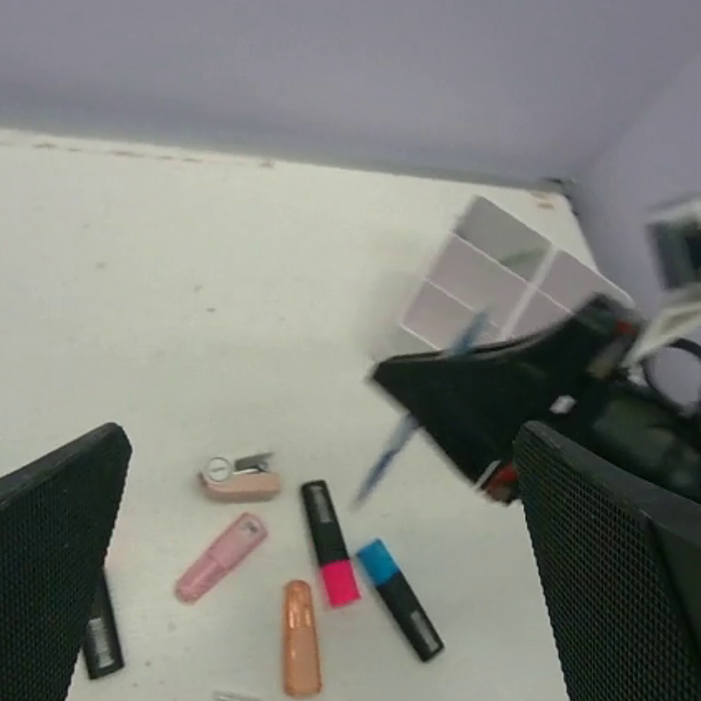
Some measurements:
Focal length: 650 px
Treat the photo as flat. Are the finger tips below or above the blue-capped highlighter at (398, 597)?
above
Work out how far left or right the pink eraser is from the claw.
left 9.3 cm
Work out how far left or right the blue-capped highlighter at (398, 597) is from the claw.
right 5.0 cm
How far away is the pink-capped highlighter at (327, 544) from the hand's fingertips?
about 41.0 cm
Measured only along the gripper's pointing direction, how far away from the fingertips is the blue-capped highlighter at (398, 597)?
about 13.4 cm
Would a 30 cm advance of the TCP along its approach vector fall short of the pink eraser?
no
